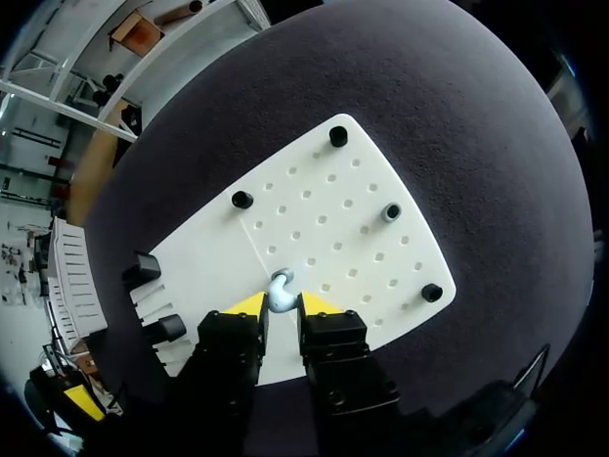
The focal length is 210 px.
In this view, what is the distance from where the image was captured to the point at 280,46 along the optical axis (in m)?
0.163

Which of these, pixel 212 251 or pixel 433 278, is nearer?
pixel 433 278

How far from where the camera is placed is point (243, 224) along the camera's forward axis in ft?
0.486

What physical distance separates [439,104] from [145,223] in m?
0.321

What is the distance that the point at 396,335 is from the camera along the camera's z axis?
12.1 centimetres

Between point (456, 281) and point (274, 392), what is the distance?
0.177 m

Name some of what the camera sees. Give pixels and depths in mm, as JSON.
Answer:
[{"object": "small pale-grey earbud", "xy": [279, 287], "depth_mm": 110}]

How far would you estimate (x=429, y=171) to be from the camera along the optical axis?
12.9cm

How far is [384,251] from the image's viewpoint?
0.127 meters

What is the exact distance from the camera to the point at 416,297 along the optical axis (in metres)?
0.120

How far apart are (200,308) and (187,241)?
0.060m

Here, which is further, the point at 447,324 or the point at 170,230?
the point at 170,230

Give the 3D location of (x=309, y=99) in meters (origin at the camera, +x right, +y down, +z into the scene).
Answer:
(0.006, -0.109, 0.151)

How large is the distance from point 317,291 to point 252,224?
0.215 feet

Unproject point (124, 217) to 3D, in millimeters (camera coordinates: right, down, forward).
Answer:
(-235, -12, 195)

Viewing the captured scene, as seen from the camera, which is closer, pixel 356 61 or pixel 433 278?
pixel 433 278

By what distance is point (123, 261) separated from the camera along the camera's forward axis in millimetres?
192

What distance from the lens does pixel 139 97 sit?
1.009m
